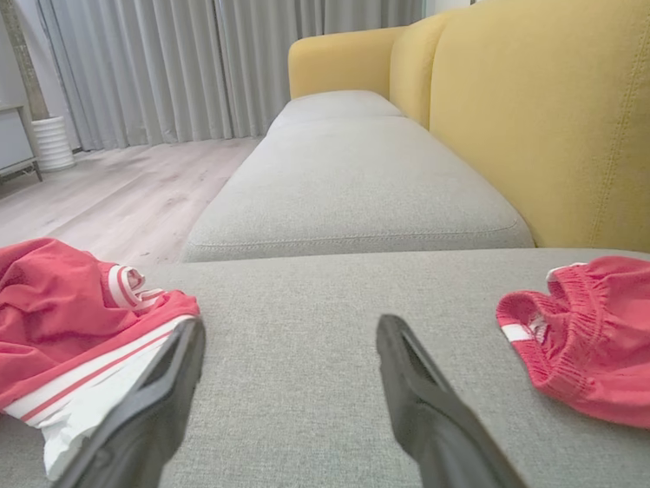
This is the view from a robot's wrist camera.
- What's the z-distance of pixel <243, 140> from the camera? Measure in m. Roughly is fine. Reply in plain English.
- The distance from the camera to pixel <243, 140> is 3.62 m.
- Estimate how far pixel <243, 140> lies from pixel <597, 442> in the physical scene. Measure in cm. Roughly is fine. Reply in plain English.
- The real-world distance between pixel <597, 442> and pixel <243, 140> is approximately 362 cm.
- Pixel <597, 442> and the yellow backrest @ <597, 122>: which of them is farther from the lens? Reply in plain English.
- As for pixel <597, 442> and the yellow backrest @ <597, 122>, the farther away is the yellow backrest @ <597, 122>.
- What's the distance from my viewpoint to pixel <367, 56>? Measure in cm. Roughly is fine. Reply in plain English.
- Pixel <367, 56> has a depth from the camera of 267 cm.
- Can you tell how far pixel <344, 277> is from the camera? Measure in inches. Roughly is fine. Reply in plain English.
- Looking through the camera, pixel <344, 277> is about 17 in away.
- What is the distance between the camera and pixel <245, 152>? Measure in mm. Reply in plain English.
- The range from the camera to pixel <245, 152> is 3106 mm.
